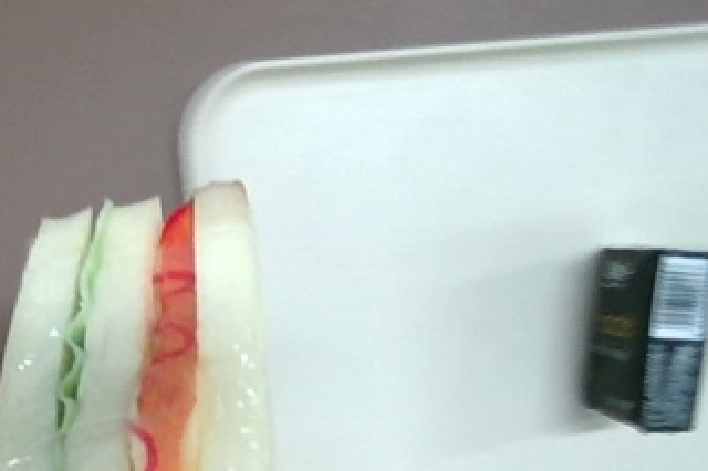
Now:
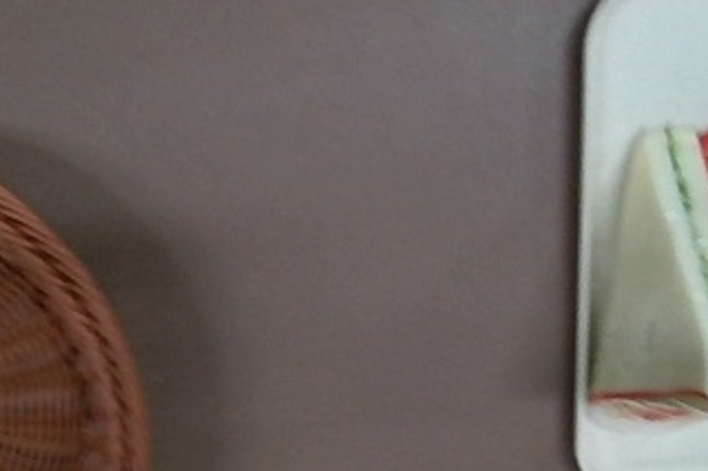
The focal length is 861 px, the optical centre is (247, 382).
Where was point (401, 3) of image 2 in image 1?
out of view
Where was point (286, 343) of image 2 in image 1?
out of view
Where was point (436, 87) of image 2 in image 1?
[35, 190]
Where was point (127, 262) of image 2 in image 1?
out of view
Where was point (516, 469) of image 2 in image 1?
out of view
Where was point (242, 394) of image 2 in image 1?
out of view
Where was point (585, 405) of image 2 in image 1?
out of view
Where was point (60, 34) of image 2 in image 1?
out of view
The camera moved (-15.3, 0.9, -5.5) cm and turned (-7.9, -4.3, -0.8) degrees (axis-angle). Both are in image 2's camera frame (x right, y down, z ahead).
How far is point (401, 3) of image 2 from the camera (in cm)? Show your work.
Same point in image 1: out of view, so can't triangulate
Estimated depth ~ 40.3 cm
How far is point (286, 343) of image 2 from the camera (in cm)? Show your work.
Same point in image 1: out of view, so can't triangulate
Estimated depth ~ 45.4 cm
